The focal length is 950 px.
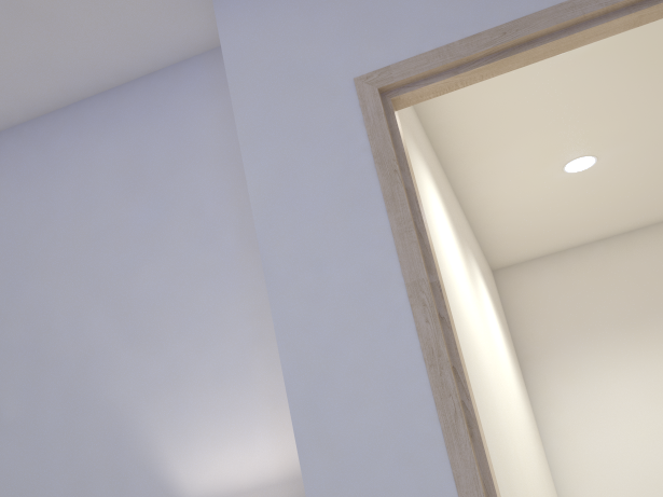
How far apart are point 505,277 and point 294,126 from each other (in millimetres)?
2833

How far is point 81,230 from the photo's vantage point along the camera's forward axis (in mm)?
2615

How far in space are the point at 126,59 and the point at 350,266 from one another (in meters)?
1.05

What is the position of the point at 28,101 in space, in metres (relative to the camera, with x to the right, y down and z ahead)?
(-0.88, -0.43, 2.72)

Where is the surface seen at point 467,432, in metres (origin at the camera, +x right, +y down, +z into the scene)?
(0.25, 0.35, 1.83)

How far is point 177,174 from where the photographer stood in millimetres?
2579

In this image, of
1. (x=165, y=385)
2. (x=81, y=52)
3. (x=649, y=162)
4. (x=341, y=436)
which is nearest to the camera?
(x=341, y=436)

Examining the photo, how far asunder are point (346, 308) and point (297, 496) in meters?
0.50

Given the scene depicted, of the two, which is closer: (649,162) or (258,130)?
(258,130)

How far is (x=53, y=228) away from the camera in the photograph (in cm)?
265

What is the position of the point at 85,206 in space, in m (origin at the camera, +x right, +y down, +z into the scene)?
(-0.69, -0.12, 2.64)

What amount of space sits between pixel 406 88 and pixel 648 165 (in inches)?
86.9

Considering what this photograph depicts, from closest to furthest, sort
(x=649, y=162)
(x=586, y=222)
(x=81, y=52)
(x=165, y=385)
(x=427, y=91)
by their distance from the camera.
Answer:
1. (x=427, y=91)
2. (x=165, y=385)
3. (x=81, y=52)
4. (x=649, y=162)
5. (x=586, y=222)

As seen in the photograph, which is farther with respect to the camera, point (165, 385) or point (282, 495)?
point (165, 385)

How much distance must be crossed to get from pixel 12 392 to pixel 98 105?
86cm

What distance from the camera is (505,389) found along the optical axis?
3.31 m

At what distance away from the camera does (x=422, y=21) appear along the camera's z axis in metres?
2.16

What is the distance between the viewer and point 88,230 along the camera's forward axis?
2607 mm

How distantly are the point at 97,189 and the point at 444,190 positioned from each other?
1309mm

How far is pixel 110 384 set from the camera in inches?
95.7

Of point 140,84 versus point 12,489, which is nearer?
point 12,489

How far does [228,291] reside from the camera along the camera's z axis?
2417mm

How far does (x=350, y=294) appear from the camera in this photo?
6.53 feet
